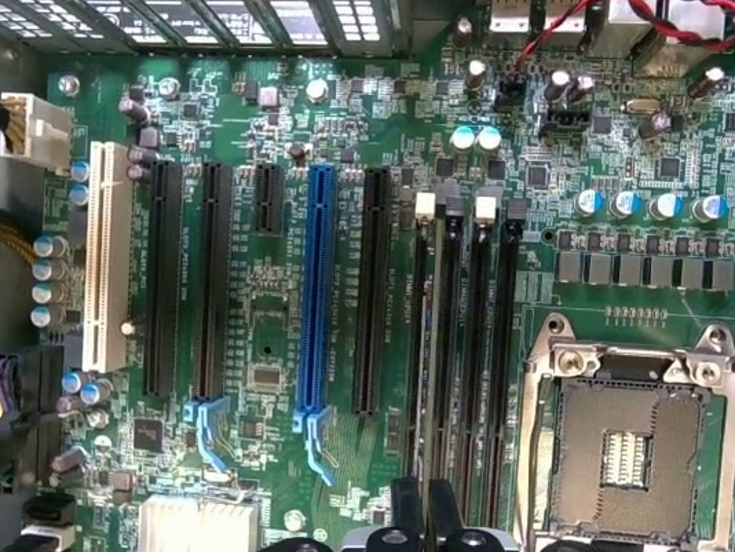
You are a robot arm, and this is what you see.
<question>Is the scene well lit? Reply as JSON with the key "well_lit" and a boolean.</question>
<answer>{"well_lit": true}</answer>
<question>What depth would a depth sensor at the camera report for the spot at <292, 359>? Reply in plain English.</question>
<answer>Looking through the camera, the spot at <292, 359> is about 21.0 cm away.</answer>
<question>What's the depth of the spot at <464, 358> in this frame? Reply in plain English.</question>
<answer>From the viewpoint of this photo, the spot at <464, 358> is 19.9 cm away.</answer>
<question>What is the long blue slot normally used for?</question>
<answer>Plugging in an expansion card</answer>
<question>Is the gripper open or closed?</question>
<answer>Nearly closed</answer>
